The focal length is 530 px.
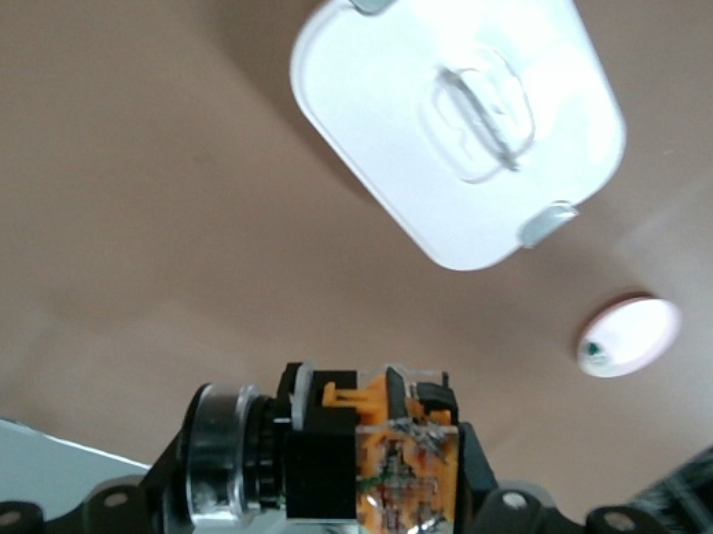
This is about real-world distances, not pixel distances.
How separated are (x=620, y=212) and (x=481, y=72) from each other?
443 millimetres

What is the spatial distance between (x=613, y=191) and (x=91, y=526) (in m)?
0.81

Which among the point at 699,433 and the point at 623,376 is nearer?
the point at 623,376

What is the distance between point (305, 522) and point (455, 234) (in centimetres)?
46.0

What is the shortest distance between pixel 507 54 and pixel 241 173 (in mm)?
331

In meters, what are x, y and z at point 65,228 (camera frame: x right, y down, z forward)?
(-0.346, -0.046, 0.631)

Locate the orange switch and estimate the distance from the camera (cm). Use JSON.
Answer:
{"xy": [392, 452], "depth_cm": 12.1}

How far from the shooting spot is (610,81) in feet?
2.19

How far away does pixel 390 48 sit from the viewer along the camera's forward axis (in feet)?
1.44

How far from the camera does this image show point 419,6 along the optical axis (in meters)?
0.42

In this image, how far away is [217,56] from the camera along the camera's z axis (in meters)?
0.56

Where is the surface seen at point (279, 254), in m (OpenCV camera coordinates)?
(-0.102, -0.017, 0.712)

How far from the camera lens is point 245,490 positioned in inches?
4.83

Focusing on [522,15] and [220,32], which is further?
[220,32]

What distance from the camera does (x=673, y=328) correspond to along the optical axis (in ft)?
3.15

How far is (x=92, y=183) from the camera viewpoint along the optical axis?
1.992 feet

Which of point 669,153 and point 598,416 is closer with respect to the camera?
point 669,153

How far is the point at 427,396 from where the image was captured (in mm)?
132
